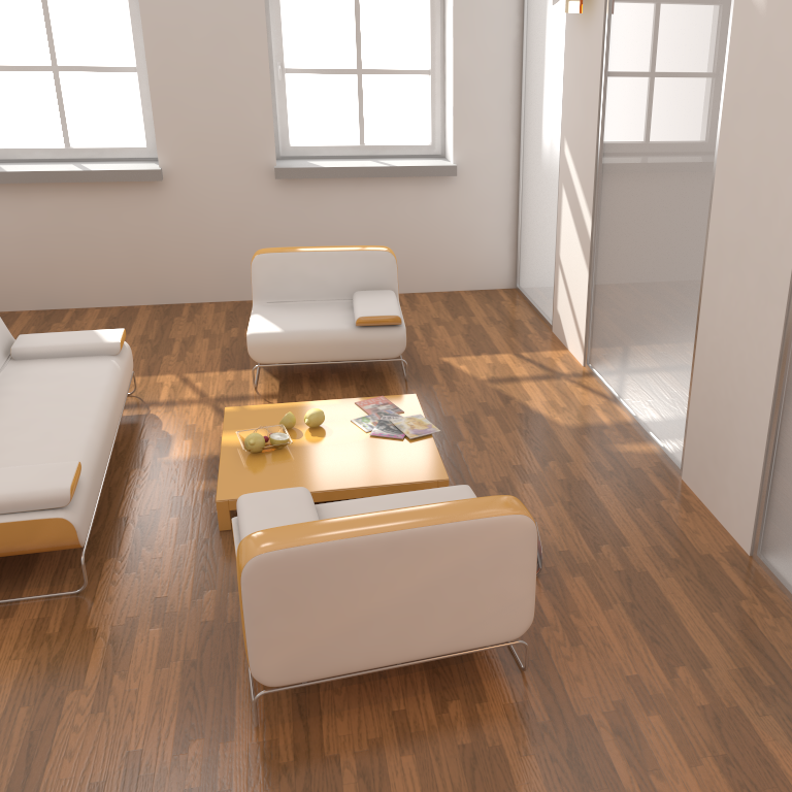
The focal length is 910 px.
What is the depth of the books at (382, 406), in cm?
479.5
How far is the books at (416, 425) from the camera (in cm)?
457.0
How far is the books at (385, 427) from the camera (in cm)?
456.5
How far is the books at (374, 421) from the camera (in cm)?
463.9
